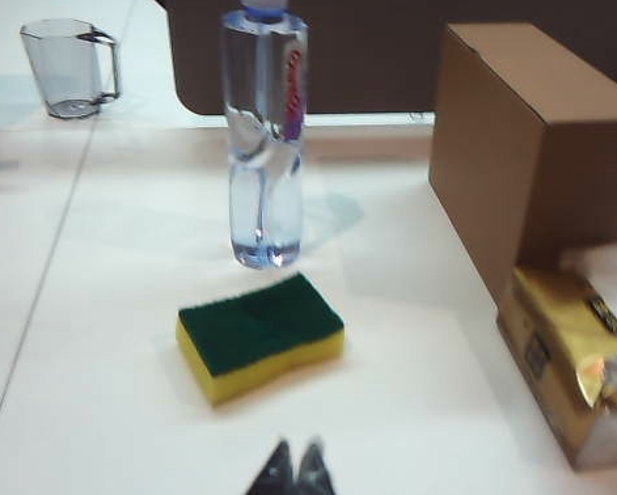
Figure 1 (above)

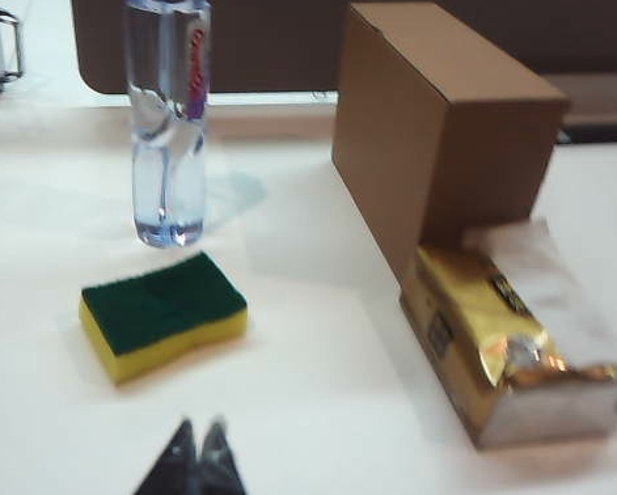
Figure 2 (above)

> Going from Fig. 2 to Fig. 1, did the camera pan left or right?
left
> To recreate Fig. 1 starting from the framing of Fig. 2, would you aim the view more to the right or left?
left
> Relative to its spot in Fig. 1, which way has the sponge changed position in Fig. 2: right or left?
left
